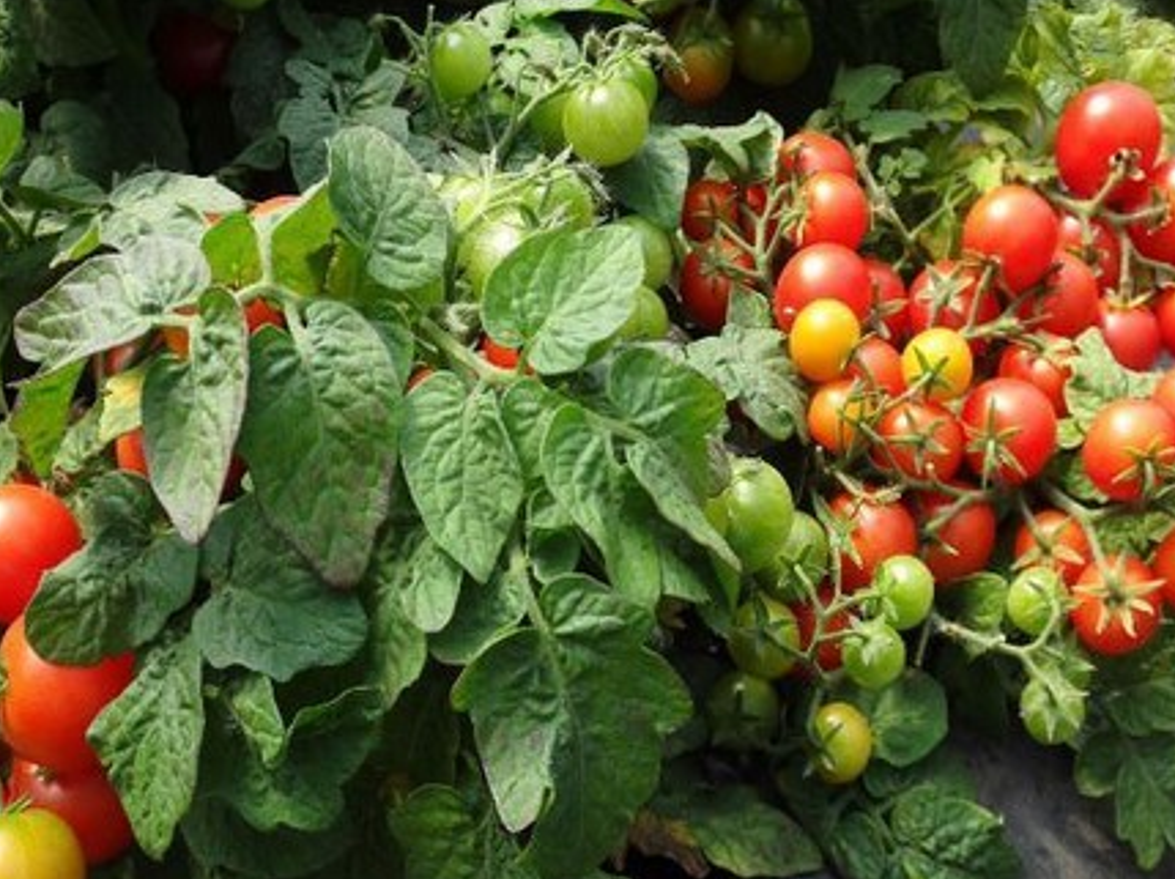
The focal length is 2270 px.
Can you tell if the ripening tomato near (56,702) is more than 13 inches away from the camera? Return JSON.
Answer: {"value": true}
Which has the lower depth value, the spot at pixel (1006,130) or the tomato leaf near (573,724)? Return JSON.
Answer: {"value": "tomato leaf near (573,724)"}
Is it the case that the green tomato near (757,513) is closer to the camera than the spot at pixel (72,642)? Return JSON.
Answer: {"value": false}
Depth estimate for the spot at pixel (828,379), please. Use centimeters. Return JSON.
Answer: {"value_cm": 64}
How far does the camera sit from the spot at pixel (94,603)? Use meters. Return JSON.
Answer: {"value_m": 0.48}
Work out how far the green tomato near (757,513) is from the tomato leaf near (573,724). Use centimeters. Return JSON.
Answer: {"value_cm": 11}
